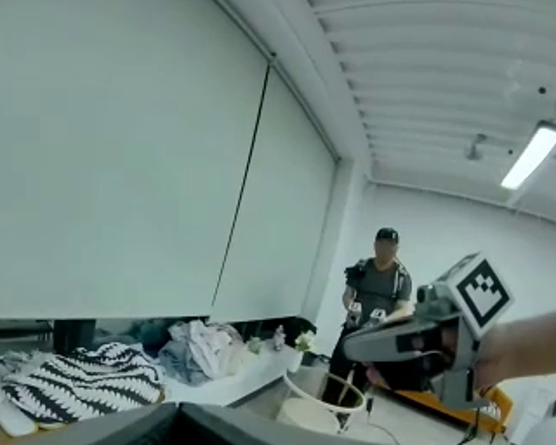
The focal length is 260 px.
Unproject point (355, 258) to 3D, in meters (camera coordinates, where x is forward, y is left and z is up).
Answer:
(4.128, -1.171, -0.506)

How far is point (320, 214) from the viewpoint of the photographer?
10.403 feet

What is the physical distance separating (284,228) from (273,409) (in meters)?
1.592

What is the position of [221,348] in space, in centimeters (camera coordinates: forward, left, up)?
(146.4, 31.0, -76.5)

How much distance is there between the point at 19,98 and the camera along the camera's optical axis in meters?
0.570

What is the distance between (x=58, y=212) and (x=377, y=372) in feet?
3.318

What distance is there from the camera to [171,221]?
3.995 feet

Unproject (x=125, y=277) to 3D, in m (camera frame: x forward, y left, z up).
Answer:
(1.004, 0.658, -0.229)

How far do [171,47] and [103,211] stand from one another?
0.851 m

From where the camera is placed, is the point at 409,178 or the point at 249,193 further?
the point at 409,178

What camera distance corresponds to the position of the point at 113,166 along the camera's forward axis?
917 millimetres

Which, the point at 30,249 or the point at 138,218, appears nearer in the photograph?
the point at 30,249

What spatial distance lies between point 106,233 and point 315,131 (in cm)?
231.6

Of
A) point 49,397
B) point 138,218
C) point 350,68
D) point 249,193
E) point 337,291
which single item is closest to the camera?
point 49,397

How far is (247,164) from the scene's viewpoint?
175.5 cm

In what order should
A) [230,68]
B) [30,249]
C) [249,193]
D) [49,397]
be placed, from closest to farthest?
[49,397]
[30,249]
[230,68]
[249,193]

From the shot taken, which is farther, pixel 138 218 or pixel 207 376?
pixel 207 376

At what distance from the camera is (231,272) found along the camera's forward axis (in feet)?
5.753

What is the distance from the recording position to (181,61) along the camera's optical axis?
3.867 feet

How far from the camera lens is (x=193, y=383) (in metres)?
1.263

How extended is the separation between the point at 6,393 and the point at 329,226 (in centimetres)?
328.1

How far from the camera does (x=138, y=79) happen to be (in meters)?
0.978

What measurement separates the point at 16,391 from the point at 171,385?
99.9cm
